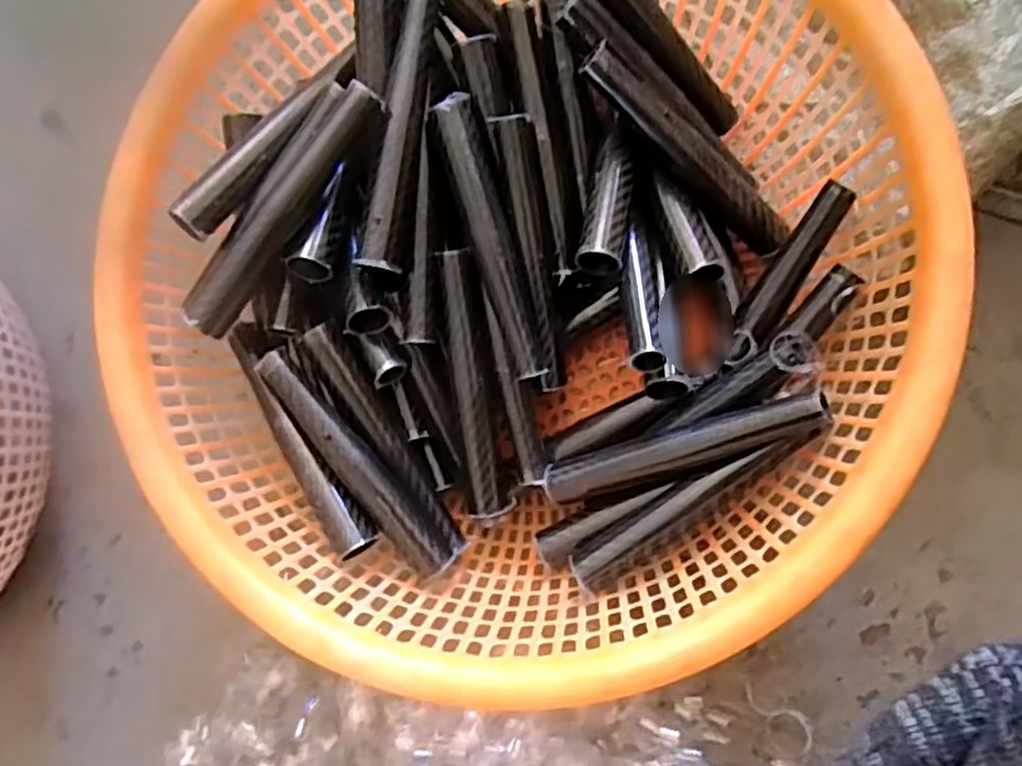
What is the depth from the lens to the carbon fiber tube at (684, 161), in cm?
39.8
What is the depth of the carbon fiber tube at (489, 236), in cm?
38.9
